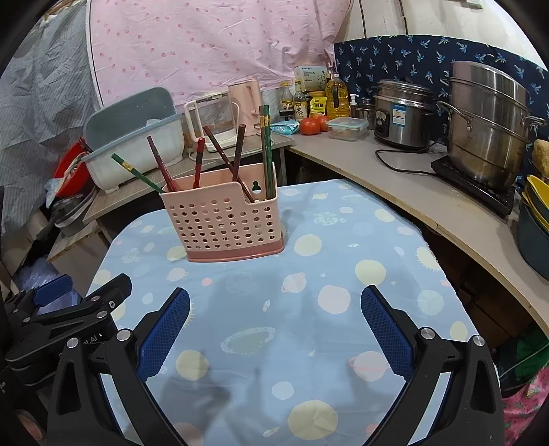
depth reading for the holder seen at (223,222)	13.0 inches
depth reading for point (354,163)	22.8 inches
depth reading for point (249,93)	28.5 inches
depth reading for point (175,194)	11.6 inches
depth reading for point (360,255)	13.7 inches
depth reading for point (423,156)	23.9 inches
distance camera to point (353,256)	13.6 inches
